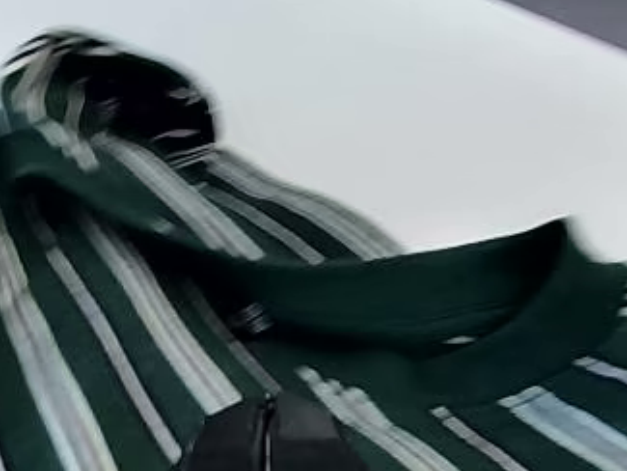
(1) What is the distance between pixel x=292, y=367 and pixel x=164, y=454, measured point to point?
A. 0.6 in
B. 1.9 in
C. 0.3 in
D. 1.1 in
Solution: B
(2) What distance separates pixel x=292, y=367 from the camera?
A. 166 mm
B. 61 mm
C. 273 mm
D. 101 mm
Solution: A
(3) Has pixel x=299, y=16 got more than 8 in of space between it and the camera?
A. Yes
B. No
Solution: A
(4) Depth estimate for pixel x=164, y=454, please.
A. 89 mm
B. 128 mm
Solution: B
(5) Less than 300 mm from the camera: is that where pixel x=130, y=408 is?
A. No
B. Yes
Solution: B
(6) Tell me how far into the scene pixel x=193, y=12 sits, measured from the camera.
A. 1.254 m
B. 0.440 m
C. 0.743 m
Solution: B
